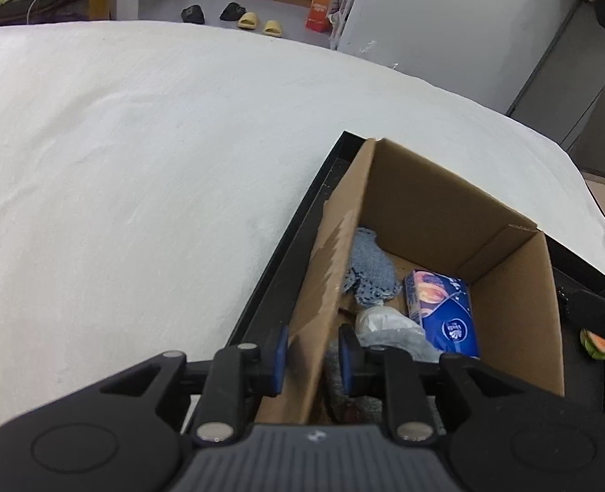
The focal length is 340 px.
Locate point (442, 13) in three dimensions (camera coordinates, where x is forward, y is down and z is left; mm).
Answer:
(1132, -1010, -594)

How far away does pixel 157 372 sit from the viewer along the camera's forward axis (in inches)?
3.36

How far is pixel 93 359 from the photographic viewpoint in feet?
0.598

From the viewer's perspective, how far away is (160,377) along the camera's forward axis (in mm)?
79

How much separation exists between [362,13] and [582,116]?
3.345 feet

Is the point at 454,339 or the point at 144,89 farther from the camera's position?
the point at 144,89

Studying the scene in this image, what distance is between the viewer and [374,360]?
0.097 meters

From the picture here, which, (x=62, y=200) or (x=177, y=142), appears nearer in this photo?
(x=62, y=200)

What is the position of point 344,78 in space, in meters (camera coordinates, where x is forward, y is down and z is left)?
(0.472, -0.253, -0.062)

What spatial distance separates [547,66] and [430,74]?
23.48 inches

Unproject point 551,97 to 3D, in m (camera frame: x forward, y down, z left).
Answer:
(1.100, -0.662, -1.084)

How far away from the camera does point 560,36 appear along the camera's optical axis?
998 millimetres

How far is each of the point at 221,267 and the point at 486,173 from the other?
1.230 ft

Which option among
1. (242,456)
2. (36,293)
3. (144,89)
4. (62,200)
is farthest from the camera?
(144,89)

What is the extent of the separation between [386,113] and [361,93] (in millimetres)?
50

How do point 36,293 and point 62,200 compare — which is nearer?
point 36,293

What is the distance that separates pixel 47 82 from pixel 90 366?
40.7 centimetres

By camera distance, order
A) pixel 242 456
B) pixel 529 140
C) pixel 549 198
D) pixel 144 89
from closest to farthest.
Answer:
1. pixel 242 456
2. pixel 144 89
3. pixel 549 198
4. pixel 529 140

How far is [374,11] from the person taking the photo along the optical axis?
1214 mm

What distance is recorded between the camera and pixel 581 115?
913mm

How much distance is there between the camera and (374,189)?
0.220 meters

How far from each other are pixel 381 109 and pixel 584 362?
415 millimetres

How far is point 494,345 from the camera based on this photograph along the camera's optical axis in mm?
206
